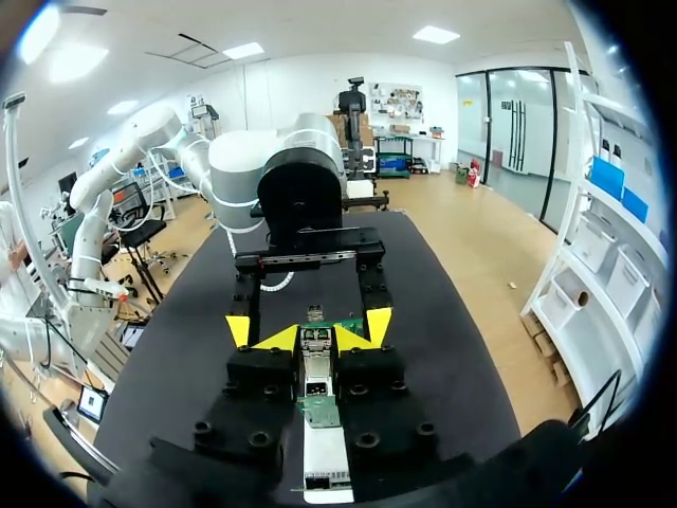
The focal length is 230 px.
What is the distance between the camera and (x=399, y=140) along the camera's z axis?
341.5 centimetres

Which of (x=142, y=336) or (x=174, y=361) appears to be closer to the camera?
(x=174, y=361)

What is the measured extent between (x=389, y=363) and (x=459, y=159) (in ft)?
16.561

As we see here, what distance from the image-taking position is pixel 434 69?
9.238ft

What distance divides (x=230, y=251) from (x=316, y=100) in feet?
11.588

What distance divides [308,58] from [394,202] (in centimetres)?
279.5

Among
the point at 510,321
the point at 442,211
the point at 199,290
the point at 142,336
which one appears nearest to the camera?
the point at 142,336

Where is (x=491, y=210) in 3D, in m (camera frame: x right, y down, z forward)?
(2.199, -0.484, 2.324)

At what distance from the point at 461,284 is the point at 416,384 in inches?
55.42

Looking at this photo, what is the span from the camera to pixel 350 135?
1857 mm

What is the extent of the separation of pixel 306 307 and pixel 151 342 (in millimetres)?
345

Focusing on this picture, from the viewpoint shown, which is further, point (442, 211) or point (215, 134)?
point (215, 134)

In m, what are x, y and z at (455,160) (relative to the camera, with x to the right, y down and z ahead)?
(2.726, -1.804, 3.840)

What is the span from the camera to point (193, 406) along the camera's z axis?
9.06 inches

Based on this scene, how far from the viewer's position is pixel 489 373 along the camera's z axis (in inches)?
9.14

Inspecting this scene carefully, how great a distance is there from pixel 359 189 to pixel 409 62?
312.6cm

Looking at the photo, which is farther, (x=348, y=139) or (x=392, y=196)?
(x=392, y=196)

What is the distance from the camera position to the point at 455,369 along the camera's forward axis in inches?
10.12

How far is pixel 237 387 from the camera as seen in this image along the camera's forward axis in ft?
0.219

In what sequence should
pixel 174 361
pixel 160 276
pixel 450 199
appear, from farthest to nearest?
pixel 450 199
pixel 160 276
pixel 174 361

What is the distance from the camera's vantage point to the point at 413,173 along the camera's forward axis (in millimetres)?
3700

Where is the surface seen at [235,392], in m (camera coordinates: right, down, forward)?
(-0.033, 0.053, 0.064)

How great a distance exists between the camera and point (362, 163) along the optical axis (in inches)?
78.66
